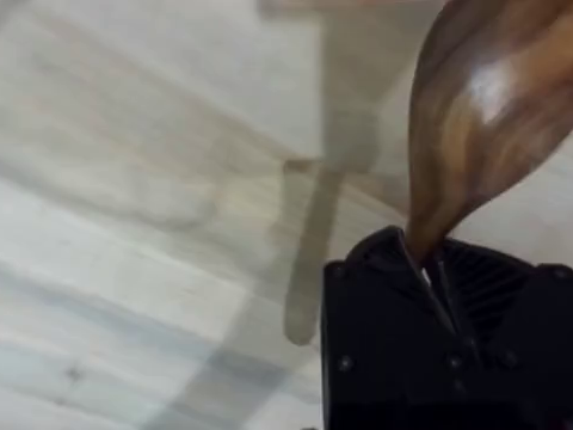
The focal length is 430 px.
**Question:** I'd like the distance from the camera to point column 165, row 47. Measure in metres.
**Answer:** 0.220 metres

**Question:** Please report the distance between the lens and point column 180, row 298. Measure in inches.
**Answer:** 11.0 inches

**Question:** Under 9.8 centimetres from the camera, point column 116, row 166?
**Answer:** No

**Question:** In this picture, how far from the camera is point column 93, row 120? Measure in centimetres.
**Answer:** 23.2 centimetres

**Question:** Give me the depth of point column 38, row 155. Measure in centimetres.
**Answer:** 23.8 centimetres

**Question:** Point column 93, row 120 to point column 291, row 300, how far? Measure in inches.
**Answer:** 6.2 inches

